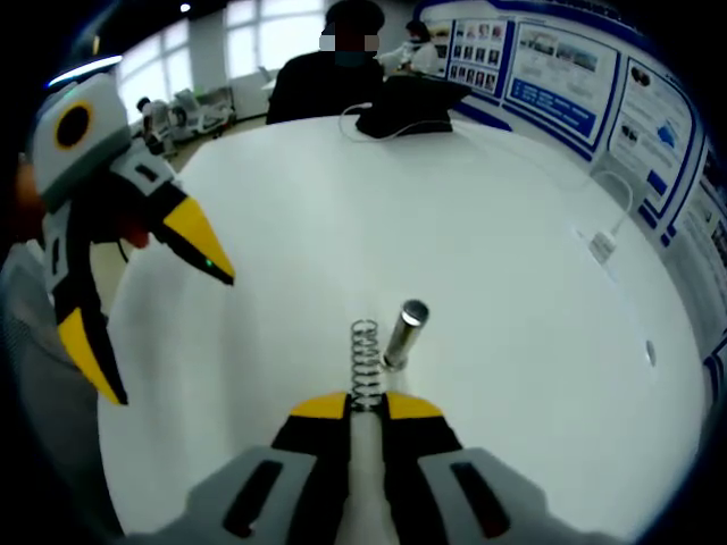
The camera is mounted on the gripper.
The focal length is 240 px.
**If I'm looking through this camera, how far away is the spot at (183, 346)?
(1) 21cm (2) 34cm (3) 13cm**
(3) 13cm

**Camera distance of the spot at (242, 352)?
(1) 6cm (2) 13cm**
(2) 13cm

**how much further is the spot at (200, 137) than the spot at (249, 428) from the cam
(1) 288cm (2) 134cm**
(1) 288cm

**Can you see whether the spot at (489, 157) or the spot at (316, 217) is farther from the camera?
(1) the spot at (489, 157) (2) the spot at (316, 217)**
(1) the spot at (489, 157)

**What's the camera depth reading for the spot at (468, 153)?
(1) 35cm (2) 56cm**
(1) 35cm

**Straight-line distance, the spot at (249, 428) to the spot at (183, 346)?
(1) 8cm (2) 14cm**
(1) 8cm

